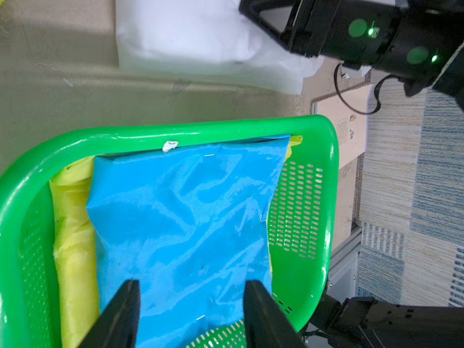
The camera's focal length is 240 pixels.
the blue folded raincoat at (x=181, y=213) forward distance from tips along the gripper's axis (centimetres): 10.7
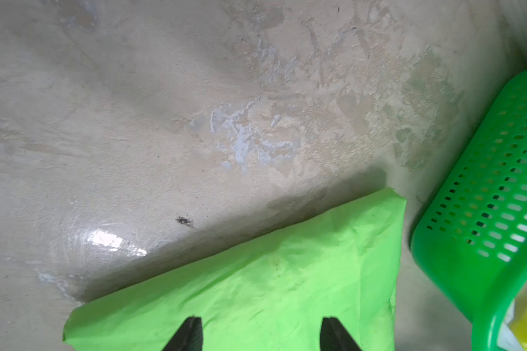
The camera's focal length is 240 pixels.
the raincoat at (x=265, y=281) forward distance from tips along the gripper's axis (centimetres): 6.3
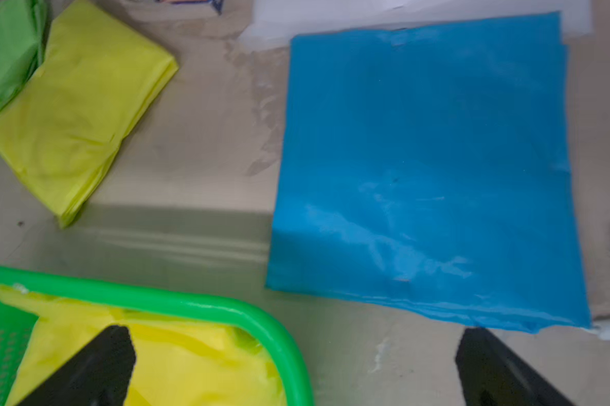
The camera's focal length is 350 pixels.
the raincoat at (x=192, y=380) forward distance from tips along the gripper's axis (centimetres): 10.9
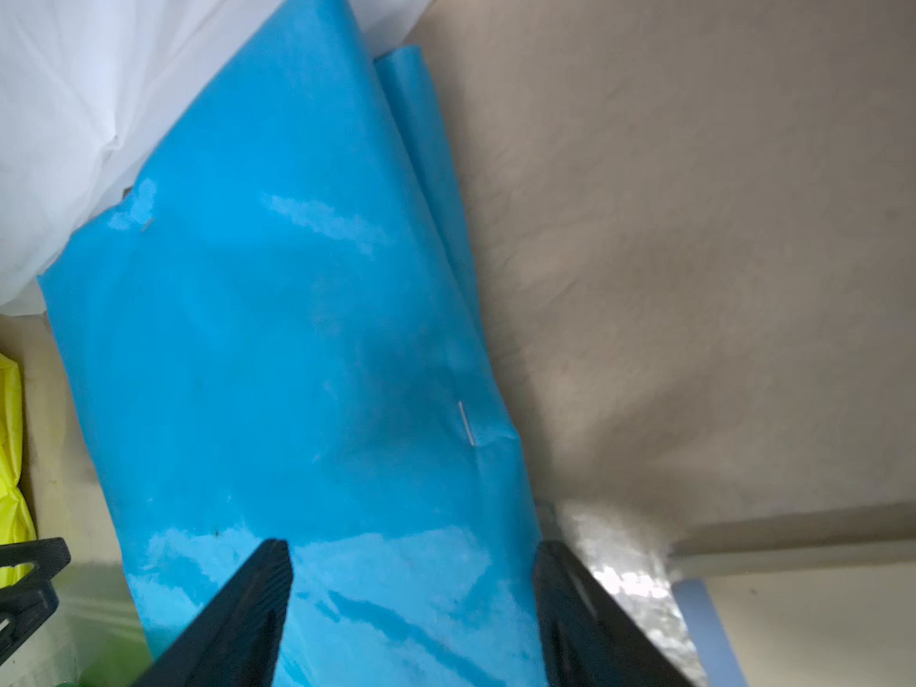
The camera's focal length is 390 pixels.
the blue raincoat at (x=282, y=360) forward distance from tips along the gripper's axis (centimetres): 4.7
